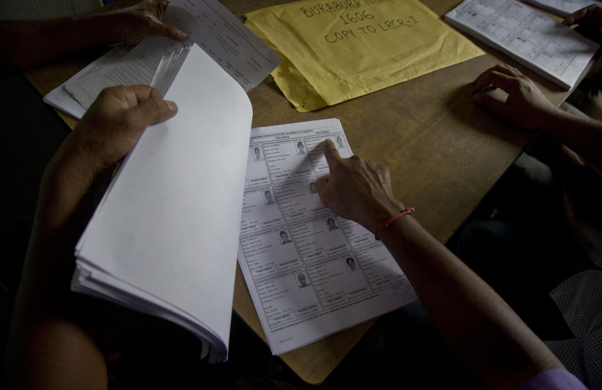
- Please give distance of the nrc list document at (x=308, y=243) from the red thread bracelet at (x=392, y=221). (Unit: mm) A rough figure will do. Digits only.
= 108
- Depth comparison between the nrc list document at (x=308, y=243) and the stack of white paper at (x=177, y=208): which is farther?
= nrc list document
